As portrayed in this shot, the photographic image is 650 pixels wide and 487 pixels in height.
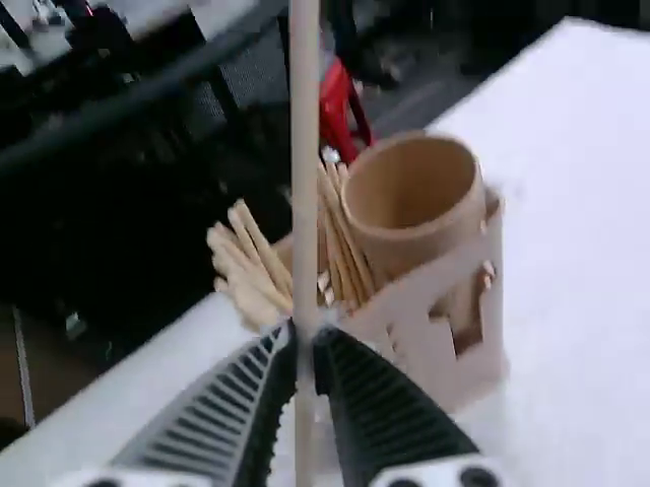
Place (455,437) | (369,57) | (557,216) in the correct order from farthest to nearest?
1. (369,57)
2. (557,216)
3. (455,437)

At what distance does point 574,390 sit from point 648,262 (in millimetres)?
119

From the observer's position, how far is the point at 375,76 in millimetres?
2092

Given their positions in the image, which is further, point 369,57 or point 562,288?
point 369,57

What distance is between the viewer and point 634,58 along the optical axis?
48.6 centimetres

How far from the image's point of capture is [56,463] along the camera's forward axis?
0.412 metres

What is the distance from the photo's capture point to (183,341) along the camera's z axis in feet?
1.489

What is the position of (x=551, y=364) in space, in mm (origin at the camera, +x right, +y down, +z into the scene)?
(159, 84, 323)

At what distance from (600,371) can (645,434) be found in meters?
0.045

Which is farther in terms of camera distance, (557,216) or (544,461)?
(557,216)

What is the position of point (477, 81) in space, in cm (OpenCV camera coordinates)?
(60.6, -65.1, 182.7)

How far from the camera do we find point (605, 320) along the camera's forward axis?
1.083ft

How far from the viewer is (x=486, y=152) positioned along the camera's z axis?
0.467 metres

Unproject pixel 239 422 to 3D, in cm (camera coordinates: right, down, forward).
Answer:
(-1.7, 3.5, 9.1)

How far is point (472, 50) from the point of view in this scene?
6.477 ft

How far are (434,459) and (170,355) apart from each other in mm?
409

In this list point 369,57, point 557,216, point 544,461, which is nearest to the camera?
point 544,461

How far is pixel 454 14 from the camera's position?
206.0 cm

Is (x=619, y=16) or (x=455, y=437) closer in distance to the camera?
(x=455, y=437)

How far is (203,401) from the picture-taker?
0.095m

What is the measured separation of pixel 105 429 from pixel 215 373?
0.386 m

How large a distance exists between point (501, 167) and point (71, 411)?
18.84 inches

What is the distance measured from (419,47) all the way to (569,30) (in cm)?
171.6
